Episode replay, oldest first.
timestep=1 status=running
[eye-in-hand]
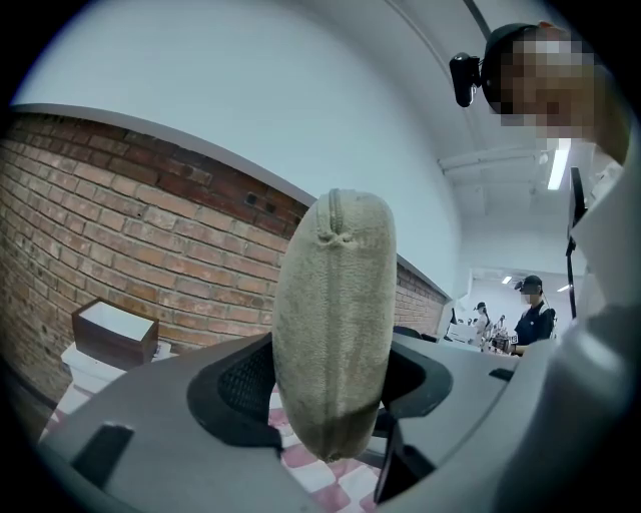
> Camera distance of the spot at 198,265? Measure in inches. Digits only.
16.3
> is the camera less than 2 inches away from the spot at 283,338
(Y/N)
N.
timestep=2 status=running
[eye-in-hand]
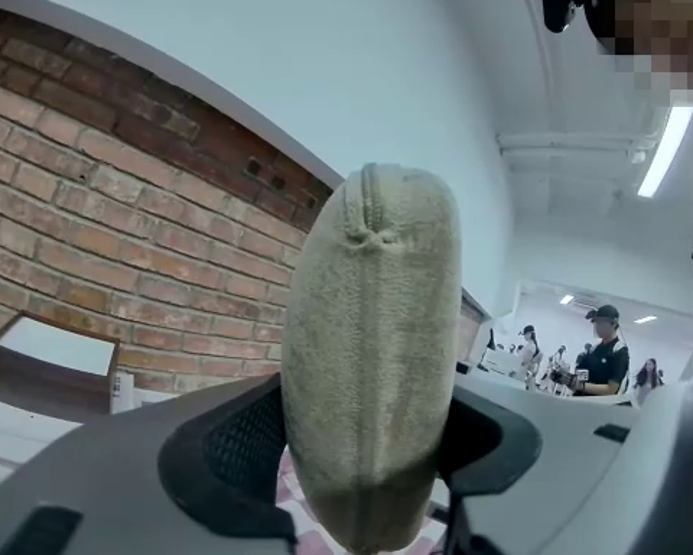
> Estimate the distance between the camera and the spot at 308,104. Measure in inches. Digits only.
15.6
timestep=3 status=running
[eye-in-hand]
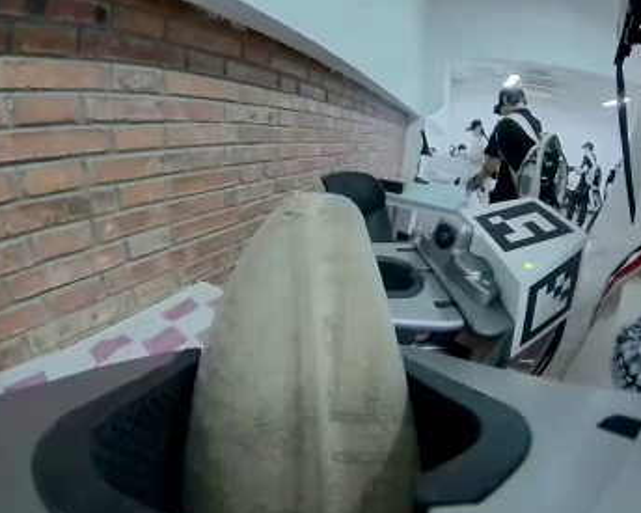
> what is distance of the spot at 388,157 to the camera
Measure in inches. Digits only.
88.9
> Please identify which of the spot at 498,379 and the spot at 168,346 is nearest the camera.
spot at 498,379
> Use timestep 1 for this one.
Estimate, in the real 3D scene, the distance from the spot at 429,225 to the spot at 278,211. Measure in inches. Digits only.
45.7
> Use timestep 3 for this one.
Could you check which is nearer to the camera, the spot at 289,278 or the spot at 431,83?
spot at 289,278
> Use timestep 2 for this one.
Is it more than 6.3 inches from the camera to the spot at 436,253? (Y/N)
N.
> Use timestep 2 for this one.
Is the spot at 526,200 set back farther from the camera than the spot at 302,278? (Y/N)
Y.
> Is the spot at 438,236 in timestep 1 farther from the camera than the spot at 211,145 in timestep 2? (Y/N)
Y.
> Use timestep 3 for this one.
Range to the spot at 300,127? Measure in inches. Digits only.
38.4
